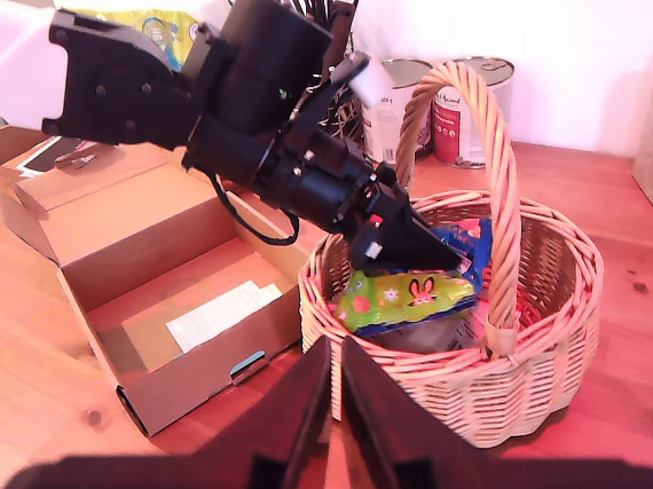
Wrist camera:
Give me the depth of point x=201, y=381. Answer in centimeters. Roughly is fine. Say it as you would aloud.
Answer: forty-two centimetres
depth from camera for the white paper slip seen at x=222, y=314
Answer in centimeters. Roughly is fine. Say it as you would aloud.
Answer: fifty-three centimetres
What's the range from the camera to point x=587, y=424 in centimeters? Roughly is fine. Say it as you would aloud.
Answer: thirty-eight centimetres
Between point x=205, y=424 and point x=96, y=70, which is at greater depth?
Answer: point x=205, y=424
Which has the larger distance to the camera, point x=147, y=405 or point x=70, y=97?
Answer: point x=147, y=405
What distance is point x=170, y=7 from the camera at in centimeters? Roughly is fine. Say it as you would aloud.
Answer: seventy-six centimetres
